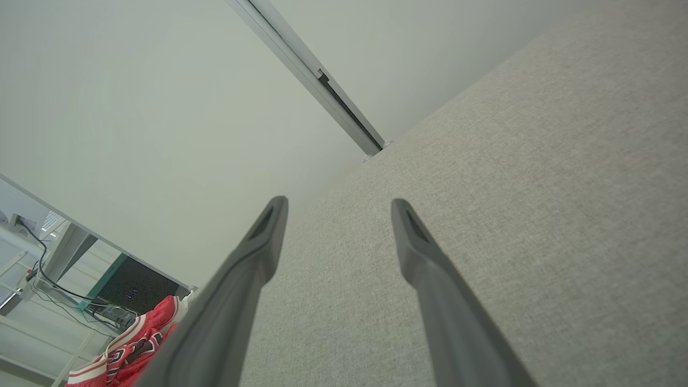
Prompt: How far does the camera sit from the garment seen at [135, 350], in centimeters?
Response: Roughly 40.5 centimeters.

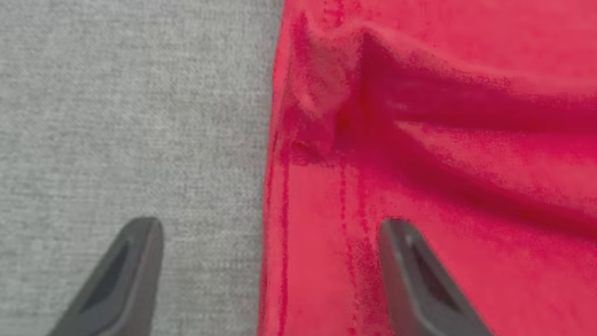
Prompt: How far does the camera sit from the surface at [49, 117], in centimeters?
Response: Roughly 13.9 centimeters.

